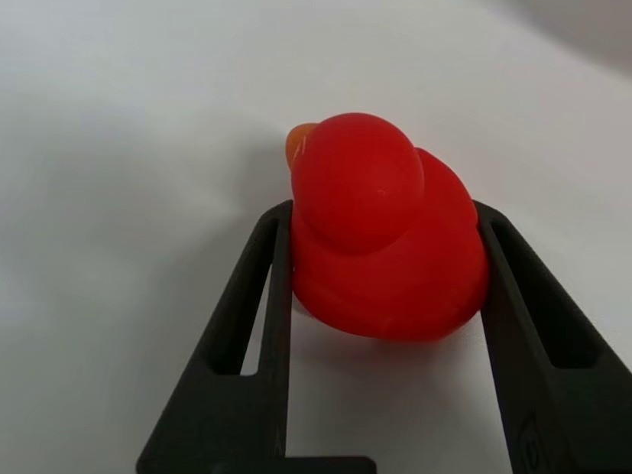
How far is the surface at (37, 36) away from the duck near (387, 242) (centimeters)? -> About 13.8 centimeters.
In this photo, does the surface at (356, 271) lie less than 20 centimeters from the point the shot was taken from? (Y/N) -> Y
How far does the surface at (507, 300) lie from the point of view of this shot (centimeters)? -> Around 8.7 centimeters.
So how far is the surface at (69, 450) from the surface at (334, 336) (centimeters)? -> That's roughly 7.0 centimeters.
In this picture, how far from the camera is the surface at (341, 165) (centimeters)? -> I'd estimate 9.0 centimeters.
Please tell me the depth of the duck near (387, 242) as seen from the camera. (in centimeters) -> Its depth is about 9.5 centimeters.
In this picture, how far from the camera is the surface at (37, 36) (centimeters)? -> Looks like 16.2 centimeters.
